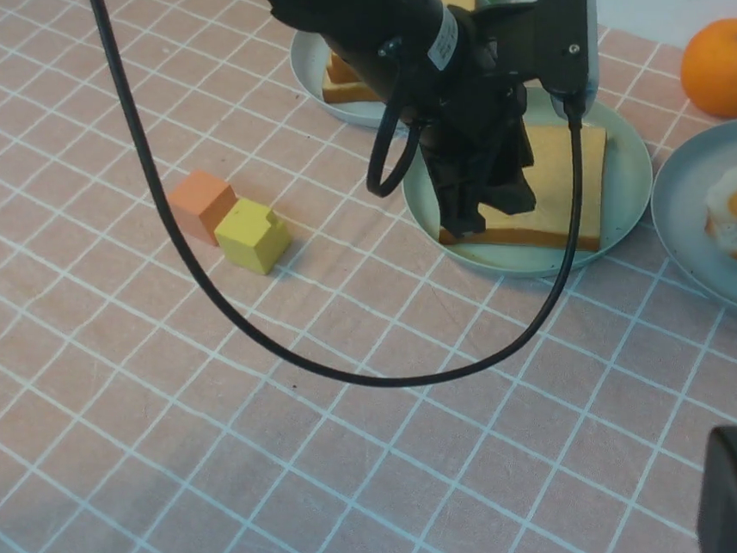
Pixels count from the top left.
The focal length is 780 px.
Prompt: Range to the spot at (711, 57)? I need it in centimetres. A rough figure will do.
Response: around 58 cm

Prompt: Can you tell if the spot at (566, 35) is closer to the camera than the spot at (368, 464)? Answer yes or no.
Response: yes

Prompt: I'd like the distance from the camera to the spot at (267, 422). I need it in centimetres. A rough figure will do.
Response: around 51 cm

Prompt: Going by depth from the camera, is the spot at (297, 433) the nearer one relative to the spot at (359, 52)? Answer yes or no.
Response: no

